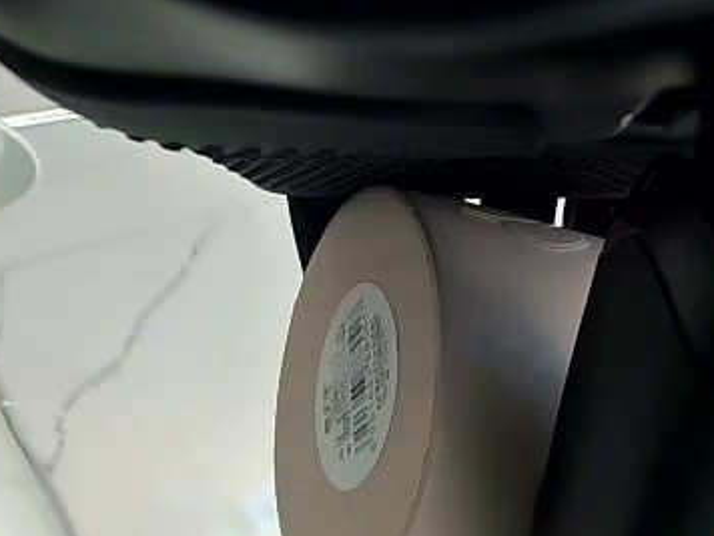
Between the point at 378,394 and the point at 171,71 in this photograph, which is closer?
the point at 171,71

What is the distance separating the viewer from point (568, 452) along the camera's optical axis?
66 millimetres

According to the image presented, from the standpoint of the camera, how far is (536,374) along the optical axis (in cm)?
7.8

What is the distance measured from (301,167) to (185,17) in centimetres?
3.8

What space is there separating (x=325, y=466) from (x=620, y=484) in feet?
0.169

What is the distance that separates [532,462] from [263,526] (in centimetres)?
71.7

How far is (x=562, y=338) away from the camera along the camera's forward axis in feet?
0.263

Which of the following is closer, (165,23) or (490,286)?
(165,23)

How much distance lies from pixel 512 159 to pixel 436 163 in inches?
0.45

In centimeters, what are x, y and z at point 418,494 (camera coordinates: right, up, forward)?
(0.8, -2.9, 7.5)

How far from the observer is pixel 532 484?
7.6cm

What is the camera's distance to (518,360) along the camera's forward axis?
7.8 cm

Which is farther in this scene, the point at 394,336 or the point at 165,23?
the point at 394,336

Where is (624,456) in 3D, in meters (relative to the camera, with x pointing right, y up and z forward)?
(0.027, -0.019, 0.056)

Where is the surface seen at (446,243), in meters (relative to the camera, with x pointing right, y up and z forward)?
(0.013, 0.003, 0.085)

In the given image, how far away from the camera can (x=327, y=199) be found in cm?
11.6

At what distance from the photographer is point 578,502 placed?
63 mm

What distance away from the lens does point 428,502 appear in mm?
75

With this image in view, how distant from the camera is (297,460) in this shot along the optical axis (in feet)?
0.349

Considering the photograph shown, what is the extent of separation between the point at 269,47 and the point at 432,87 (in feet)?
0.047
